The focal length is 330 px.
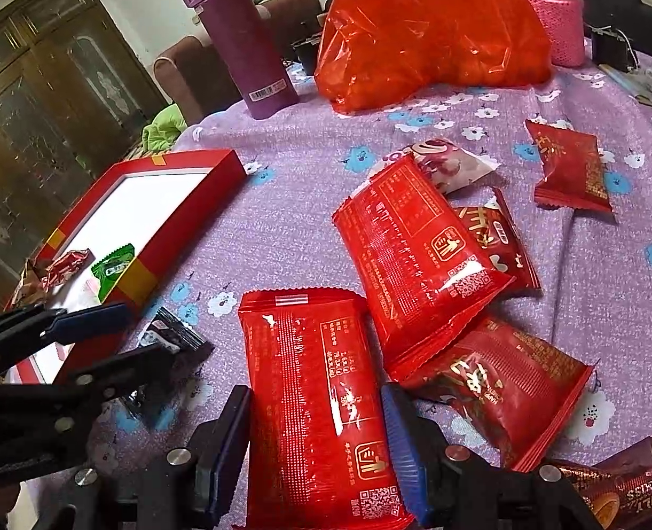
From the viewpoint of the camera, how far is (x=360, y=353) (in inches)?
4.78

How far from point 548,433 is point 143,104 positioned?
140.86 inches

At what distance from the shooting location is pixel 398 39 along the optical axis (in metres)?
0.249

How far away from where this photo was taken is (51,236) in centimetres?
32.5

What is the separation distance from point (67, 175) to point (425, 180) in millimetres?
3213

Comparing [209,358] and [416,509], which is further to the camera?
[209,358]

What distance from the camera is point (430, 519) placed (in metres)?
0.056

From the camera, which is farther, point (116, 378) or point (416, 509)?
point (116, 378)

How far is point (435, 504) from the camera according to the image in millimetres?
57

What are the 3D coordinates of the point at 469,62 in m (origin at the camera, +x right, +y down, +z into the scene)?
(0.136, -0.198, 0.250)

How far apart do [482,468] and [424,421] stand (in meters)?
0.026

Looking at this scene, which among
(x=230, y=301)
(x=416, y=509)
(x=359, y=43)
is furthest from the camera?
(x=359, y=43)

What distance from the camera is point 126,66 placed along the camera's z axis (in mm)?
2335

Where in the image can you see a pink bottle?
(554, 10)

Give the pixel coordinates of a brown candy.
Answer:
(621,491)

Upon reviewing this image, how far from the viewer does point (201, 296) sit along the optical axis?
0.200 metres

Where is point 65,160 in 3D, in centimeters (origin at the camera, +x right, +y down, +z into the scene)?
(-227.6, -103.1, 214.6)

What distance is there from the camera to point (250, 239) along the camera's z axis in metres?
0.219

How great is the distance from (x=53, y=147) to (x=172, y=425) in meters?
3.176

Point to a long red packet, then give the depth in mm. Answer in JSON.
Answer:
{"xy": [319, 411], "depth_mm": 107}
